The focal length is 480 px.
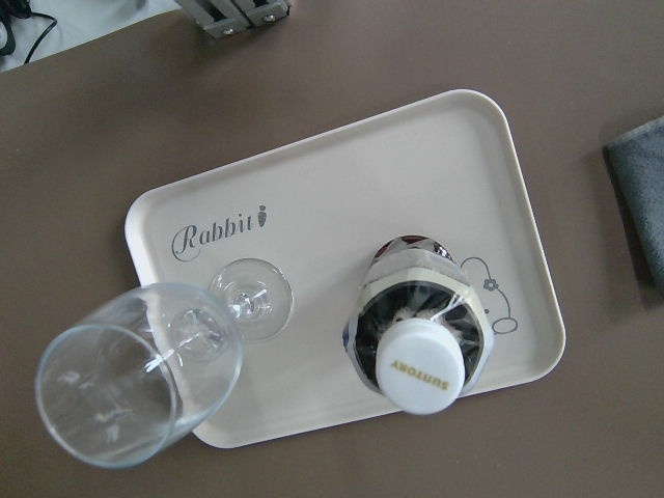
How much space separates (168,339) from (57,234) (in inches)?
10.71

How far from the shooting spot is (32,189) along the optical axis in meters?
0.412

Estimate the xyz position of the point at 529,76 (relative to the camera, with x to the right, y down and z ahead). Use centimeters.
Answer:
(14.1, -12.3, 34.4)

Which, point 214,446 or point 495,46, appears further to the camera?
point 214,446

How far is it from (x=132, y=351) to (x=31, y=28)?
0.458 metres

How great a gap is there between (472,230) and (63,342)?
0.274 m

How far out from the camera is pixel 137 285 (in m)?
0.407

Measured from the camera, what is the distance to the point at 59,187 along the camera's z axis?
16.08 inches

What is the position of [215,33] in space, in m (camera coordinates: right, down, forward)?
(-0.089, -0.161, 0.361)

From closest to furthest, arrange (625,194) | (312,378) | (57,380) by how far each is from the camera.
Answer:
1. (57,380)
2. (625,194)
3. (312,378)

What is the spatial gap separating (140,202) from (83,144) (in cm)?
7.4

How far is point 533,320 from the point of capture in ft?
1.177

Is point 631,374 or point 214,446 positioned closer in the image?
point 631,374

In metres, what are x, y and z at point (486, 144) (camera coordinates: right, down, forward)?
(0.112, -0.075, 0.352)

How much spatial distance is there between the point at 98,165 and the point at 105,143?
0.019 meters

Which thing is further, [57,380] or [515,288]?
[515,288]

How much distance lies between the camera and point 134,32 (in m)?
0.385

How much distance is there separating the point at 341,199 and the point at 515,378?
0.618ft

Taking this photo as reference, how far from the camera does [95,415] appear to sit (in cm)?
20.1

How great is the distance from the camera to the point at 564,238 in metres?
0.351

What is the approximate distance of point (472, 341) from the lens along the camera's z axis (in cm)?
19.0

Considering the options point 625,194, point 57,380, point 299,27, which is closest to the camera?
point 57,380

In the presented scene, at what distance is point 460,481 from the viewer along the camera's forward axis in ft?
1.250
